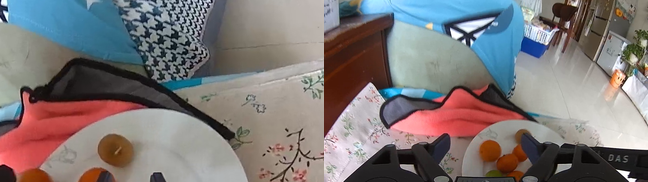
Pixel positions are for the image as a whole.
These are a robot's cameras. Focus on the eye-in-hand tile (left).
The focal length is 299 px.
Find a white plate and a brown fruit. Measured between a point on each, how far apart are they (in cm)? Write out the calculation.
White plate: at (192, 136), depth ≈ 22.5 cm
Brown fruit: at (116, 149), depth ≈ 23.5 cm
Offset across the image ≈ 6.0 cm
Depth offset = 23.5 − 22.5 = 1.0 cm
Straight-line distance = √(offset across the image² + depth offset²) = √(6.0² + 1.0²) = 6.1 cm
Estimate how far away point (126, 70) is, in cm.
33.2
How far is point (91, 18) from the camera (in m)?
0.30
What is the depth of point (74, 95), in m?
0.29
